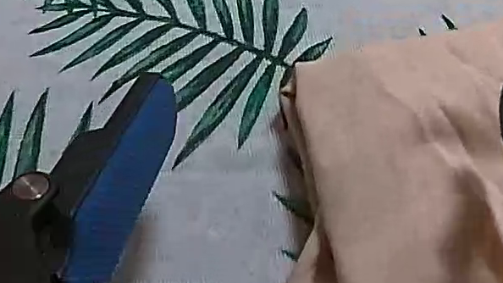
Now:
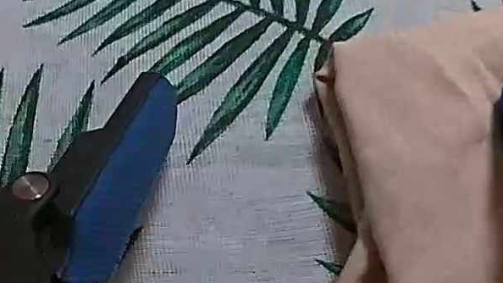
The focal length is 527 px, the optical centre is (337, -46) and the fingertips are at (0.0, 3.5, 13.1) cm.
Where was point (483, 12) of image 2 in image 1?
[429, 36]
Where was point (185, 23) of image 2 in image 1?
[170, 52]
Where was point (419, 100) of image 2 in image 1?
[372, 112]
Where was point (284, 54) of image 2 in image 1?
[253, 78]
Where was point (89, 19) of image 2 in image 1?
[87, 49]
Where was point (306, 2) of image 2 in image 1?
[273, 34]
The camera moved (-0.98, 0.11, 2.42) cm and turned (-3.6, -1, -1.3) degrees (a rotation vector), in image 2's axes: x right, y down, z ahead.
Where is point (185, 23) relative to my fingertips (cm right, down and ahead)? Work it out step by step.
In image 1: (170, 52)
Lens distortion: small
Corrected for the turn = (170, 52) rotated by (3.6, 1, 1.3) degrees = (180, 14)
Shift in y = 14 − 23 = -9 px, too small to triangulate
Depth by eye ≈ 14.4 cm
Right of the camera = (x − centre x) × depth ÷ focal length = (185 − 337) × 14.4 ÷ 527 = -4.2 cm
Down from the camera = (y − centre y) × depth ÷ focal length = (23 − (-46)) × 14.4 ÷ 527 = 1.9 cm
Offset = (right, down, depth) − fingertips = (-4.2, 1.9, 14.4) − (0.0, 3.5, 13.1) = (-4.2, -1.6, 1.3) cm
Between the fingers? no
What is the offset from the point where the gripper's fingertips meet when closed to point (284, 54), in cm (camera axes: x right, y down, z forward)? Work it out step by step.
In image 1: (253, 78)
Lens distortion: too large to triangulate
Depth by eye ≈ 14.1 cm
Right of the camera = (x − centre x) × depth ÷ focal length = (284 − 337) × 14.1 ÷ 527 = -1.4 cm
Down from the camera = (y − centre y) × depth ÷ focal length = (54 − (-46)) × 14.1 ÷ 527 = 2.7 cm
Offset = (right, down, depth) − fingertips = (-1.4, 2.7, 14.1) − (0.0, 3.5, 13.1) = (-1.4, -0.8, 1.0) cm
Between the fingers? maybe
